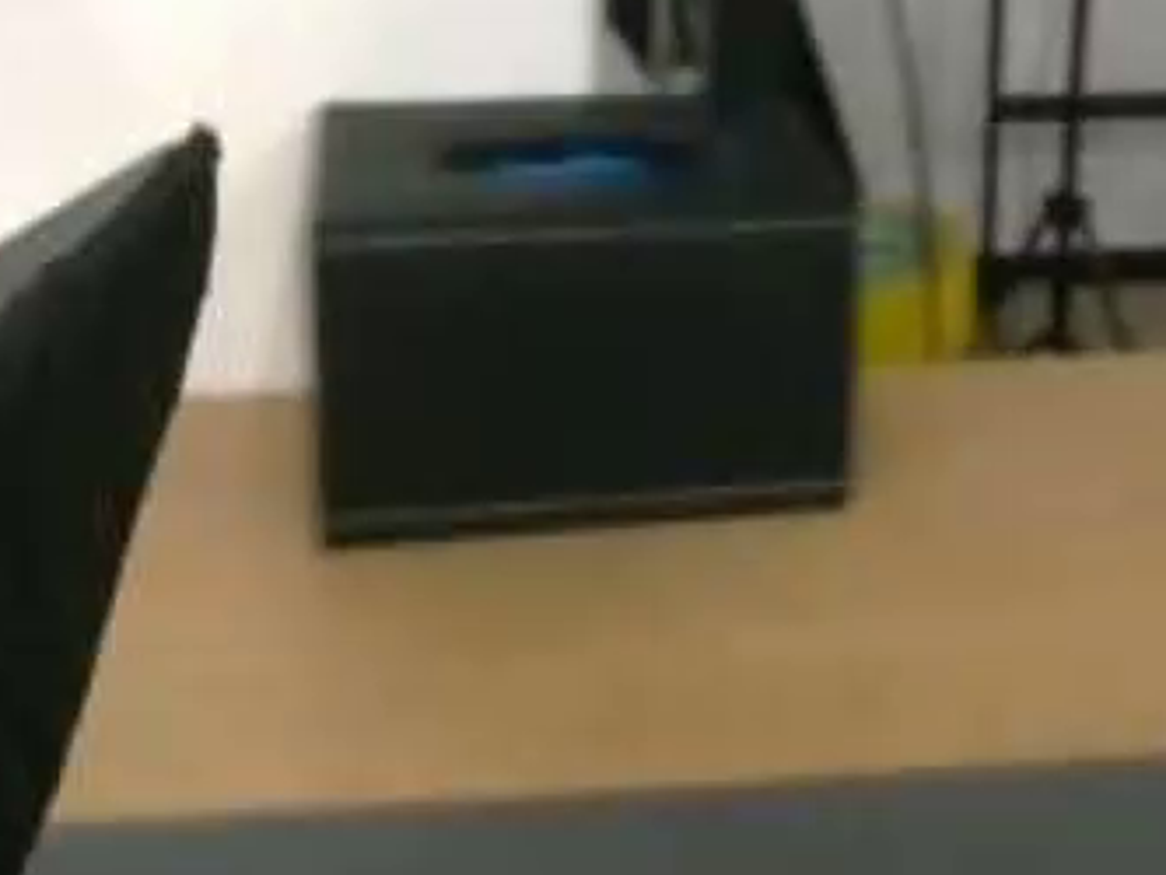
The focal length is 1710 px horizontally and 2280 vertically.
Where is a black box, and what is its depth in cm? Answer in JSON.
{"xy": [586, 309], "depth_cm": 60.6}
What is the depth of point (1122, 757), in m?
0.524
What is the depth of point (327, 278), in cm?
58.4
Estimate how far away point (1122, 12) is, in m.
3.149
